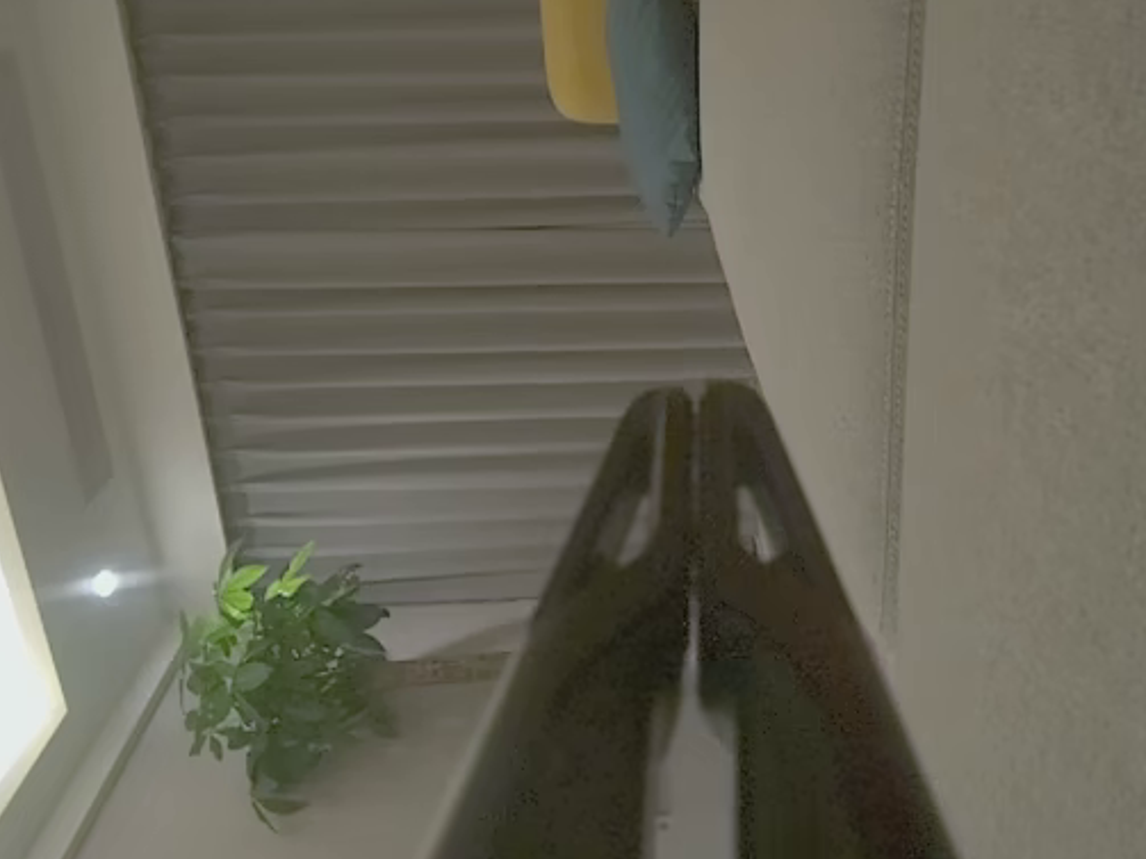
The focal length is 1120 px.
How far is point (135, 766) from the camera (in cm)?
365.2
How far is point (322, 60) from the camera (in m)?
3.744
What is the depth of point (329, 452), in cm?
425.9
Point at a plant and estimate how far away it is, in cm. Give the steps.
Location: (283, 659)
Opposite edges: (191, 743), (365, 603)
Size in pixels = √((365 - 191)² + (743 - 603)²) = 223 px
Real size ≈ 71.2 cm
Depth = focal length × real size / size in pixels = 1120 × 71.2 / 223 = 357.6 cm
